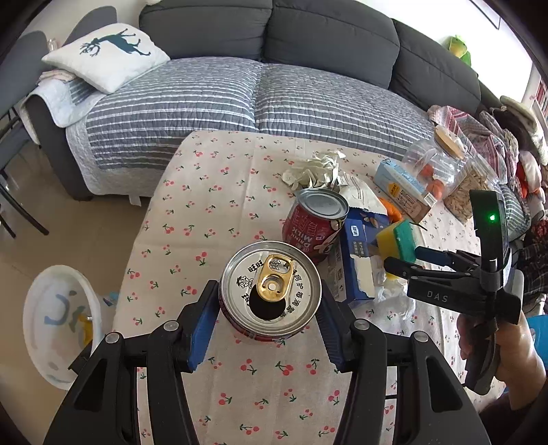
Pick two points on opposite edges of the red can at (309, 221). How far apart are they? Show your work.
Actual span ≈ 5.1 cm
Edge pixels: (289, 213), (338, 233)
Apparent span = sqrt((338 - 289)^2 + (233 - 213)^2) = 53 px
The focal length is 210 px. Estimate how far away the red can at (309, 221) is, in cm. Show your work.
Depth = focal length * actual span / apparent span = 210 * 5.1 / 53 = 20.2 cm
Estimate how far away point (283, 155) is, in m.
0.35
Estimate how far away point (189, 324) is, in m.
0.07
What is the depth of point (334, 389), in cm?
16.5
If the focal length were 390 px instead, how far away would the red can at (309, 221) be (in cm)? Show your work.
Depth = focal length * actual span / apparent span = 390 * 5.1 / 53 = 37.5 cm
